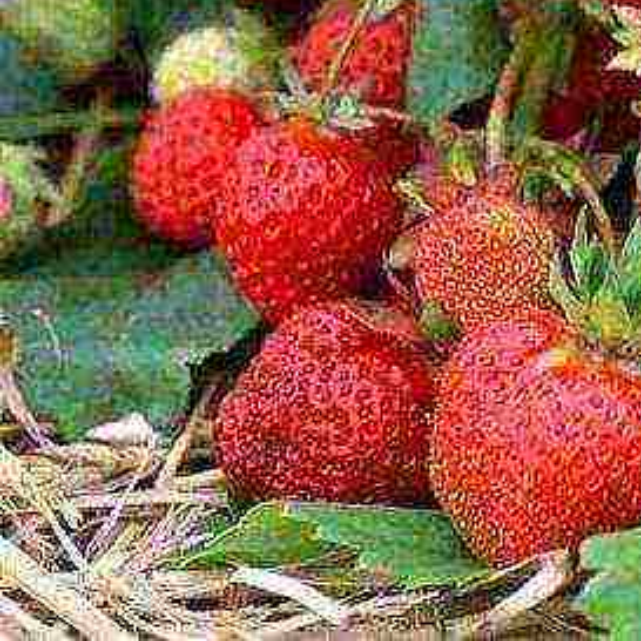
The unripe green strawberry seen at (219, 57) vs the green leaf seen at (346, 538): is the first one farther from the camera?
=> Yes.
I want to know how far the spot at (102, 149) is from the camera. Report lengths in cm.
=> 64.4 centimeters.
Give me the direct distance from the green leaf seen at (346, 538) to the unripe green strawberry seen at (219, 57). Report lengths in cm.
=> 14.9 centimeters.
need distance the spot at (191, 461) to the spot at (102, 149)
Report lengths in cm.
=> 9.3 centimeters.
Not the pixel distance, the real one: how far is the spot at (95, 280) from the spot at (109, 34) in cm?
=> 5.8 centimeters.
What is the distance between the camera and the spot at (95, 280) in cm?
=> 60.6 centimeters.
Estimate the distance between the camera and the spot at (109, 34). Report lengths in cm.
=> 64.5 centimeters.
Does the spot at (191, 461) sit beyond the 140 centimeters mark from the camera?
=> No.
